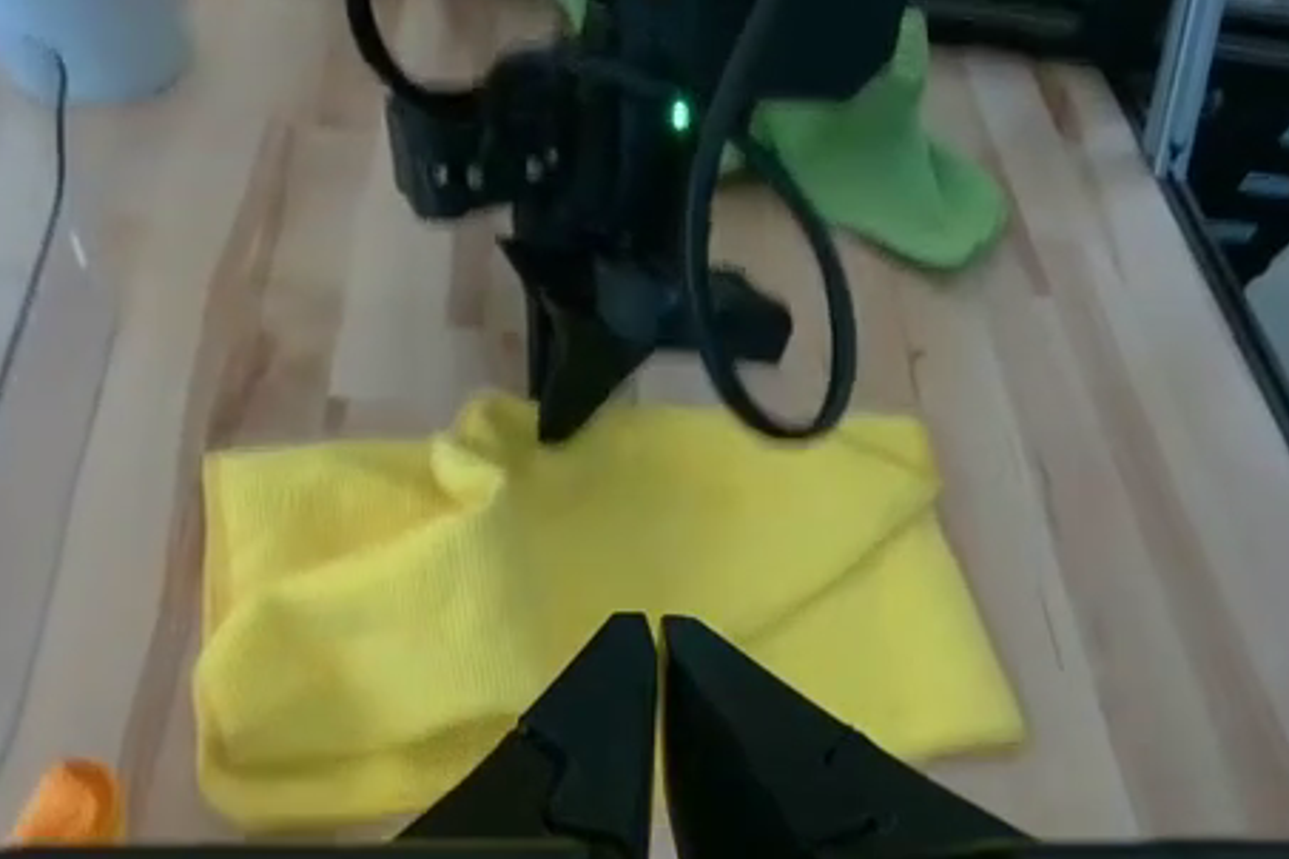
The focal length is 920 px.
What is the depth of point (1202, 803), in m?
0.334
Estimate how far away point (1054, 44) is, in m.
0.585
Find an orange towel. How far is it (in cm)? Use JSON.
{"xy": [72, 814], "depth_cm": 24.2}
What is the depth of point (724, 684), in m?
0.084
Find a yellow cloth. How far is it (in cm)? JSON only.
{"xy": [422, 564], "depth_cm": 31.8}
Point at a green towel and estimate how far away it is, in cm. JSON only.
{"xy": [894, 189], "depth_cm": 48.1}
